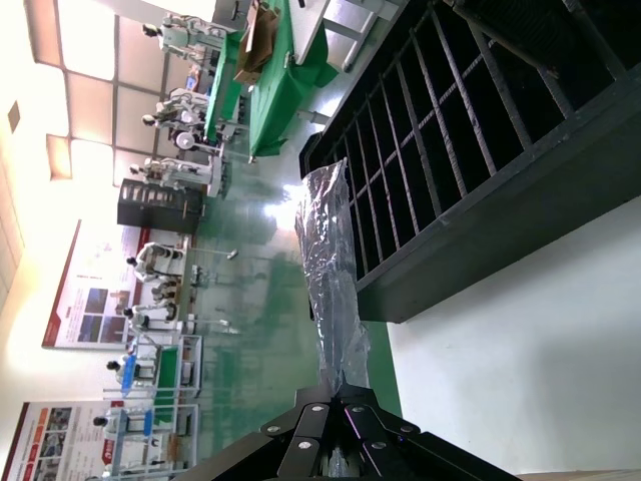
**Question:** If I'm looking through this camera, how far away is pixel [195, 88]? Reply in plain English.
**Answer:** I'd say 6.56 m.

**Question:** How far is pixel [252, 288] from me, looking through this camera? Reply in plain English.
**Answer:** 4.52 m or so.

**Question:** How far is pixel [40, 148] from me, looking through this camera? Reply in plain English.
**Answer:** Somewhere near 7.56 m.

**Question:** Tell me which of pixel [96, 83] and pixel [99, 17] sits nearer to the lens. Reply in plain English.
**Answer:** Pixel [99, 17] is closer to the camera.

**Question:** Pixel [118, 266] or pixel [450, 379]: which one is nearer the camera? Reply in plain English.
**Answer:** Pixel [450, 379], by the look of it.

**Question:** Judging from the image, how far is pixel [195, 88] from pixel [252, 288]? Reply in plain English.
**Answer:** I'd say 3.91 m.

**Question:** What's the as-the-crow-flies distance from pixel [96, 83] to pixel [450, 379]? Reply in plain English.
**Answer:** Around 7.93 m.

